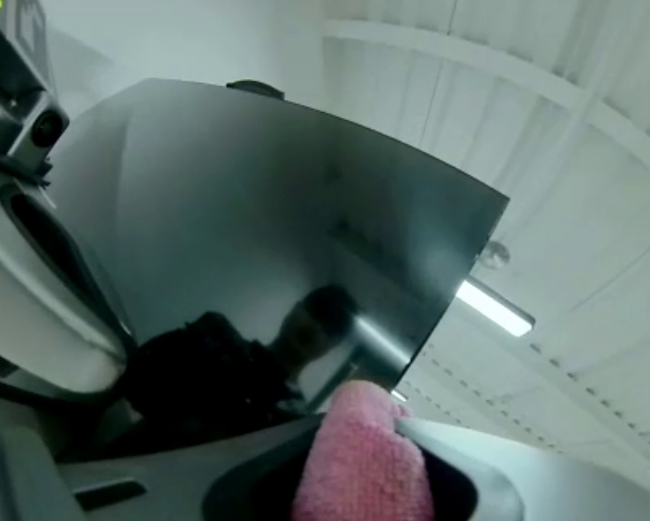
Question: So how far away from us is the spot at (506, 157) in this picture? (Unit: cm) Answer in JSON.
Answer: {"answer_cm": 109.2}

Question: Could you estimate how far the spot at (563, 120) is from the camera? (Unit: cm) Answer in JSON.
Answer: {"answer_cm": 76.4}

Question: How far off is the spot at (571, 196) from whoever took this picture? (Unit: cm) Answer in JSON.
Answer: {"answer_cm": 89.3}

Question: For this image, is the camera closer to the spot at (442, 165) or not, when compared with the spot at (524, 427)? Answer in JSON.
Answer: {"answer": true}

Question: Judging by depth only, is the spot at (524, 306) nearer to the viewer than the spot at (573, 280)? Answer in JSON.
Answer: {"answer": false}

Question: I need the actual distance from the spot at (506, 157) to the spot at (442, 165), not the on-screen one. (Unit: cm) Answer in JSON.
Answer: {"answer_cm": 125.8}

